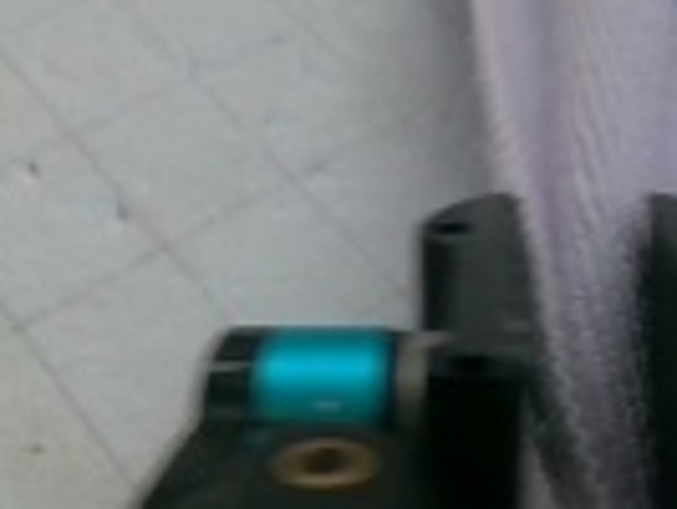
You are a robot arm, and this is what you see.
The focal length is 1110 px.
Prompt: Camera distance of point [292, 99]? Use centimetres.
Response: 16 cm, roughly.

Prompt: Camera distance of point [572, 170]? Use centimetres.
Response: 11 cm, roughly.

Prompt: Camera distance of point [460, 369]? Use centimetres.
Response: 8 cm, roughly.

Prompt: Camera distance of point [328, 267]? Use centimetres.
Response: 14 cm, roughly.

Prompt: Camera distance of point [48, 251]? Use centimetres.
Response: 14 cm, roughly.

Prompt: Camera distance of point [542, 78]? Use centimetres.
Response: 13 cm, roughly.

